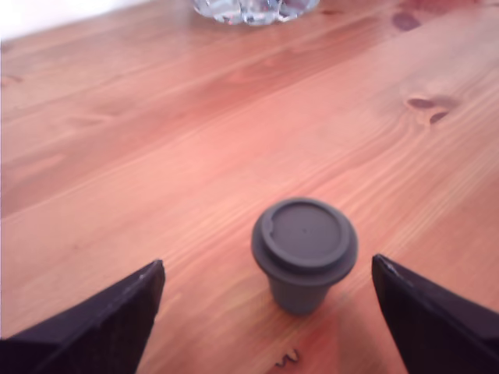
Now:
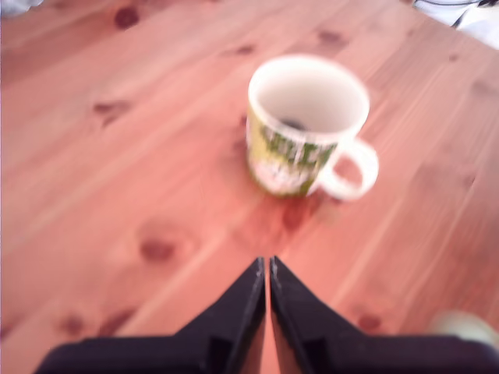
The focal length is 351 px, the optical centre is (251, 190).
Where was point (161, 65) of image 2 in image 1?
[471, 62]
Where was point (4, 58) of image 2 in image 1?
[286, 56]
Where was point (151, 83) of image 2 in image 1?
[470, 80]
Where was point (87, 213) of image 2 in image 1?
[464, 229]
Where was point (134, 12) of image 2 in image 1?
[411, 16]
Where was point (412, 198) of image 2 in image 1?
out of view
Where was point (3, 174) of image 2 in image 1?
[327, 169]
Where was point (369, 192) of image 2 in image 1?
out of view
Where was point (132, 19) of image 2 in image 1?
[413, 23]
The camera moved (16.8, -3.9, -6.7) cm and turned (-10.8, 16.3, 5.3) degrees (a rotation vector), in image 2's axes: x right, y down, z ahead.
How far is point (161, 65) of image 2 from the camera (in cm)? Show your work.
In image 1: (471, 62)
Lens distortion: small
Without the rotation = (471, 62) rotated by (10.8, -16.3, -5.3) degrees = (348, -13)
Disparity in x = 348 - 161 = 187 px
Pixels from centre = 348 - 251 = 97 px
Depth = (focal length * move right - pixels from centre * move ahead) / disparity = (351 * 16.8 - 97 * (-6.7)) / 187 = (5896.8 - (-649.9)) / 187 = 6546.7 / 187 = 35.0 cm
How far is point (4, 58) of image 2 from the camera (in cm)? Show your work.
In image 1: (286, 56)
Lens distortion: small
Without the rotation = (286, 56) rotated by (10.8, -16.3, -5.3) degrees = (166, -29)
Disparity in x = 166 - 4 = 162 px
Pixels from centre = 166 - 251 = -85 px
Depth = (focal length * move right - pixels from centre * move ahead) / disparity = (351 * 16.8 - (-85) * (-6.7)) / 162 = (5896.8 - 569.5) / 162 = 5327.3 / 162 = 32.9 cm
